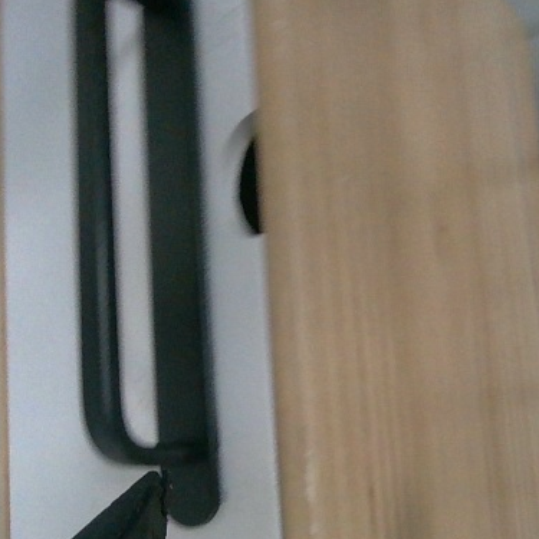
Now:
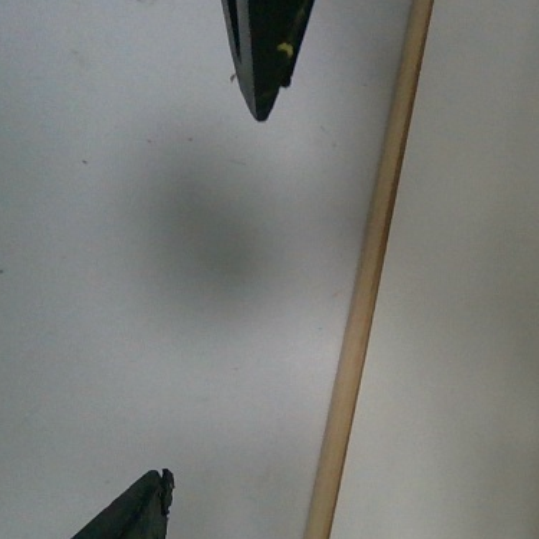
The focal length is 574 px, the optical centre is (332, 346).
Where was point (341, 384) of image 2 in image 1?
out of view
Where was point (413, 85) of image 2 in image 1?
[4, 138]
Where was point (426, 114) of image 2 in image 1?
[13, 160]
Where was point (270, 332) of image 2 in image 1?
out of view
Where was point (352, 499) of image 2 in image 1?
[17, 452]
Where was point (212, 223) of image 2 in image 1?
out of view
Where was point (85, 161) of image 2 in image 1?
out of view
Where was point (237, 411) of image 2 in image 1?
out of view
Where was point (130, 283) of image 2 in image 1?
out of view
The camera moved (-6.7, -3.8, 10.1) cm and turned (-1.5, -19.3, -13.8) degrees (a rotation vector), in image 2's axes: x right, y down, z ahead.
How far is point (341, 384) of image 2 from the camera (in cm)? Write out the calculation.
In image 1: out of view, so can't triangulate
Depth by eye ≈ 22.8 cm
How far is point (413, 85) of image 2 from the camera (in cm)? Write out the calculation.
In image 1: (4, 138)
Lens distortion: small
Corrected for the turn = (4, 138) rotated by (1.5, 19.3, 13.8) degrees = (275, 100)
Disparity in x = 275 - 413 = -138 px
Pixels from centre = 275 - 332 = -57 px
Depth = (focal length · move right - pixels from centre · move ahead) / disparity = (574 · (-6.7) - (-57) · 10.1) / (-138) = (-3845.8 - (-575.7)) / (-138) = -3270.1 / (-138) = 23.7 cm
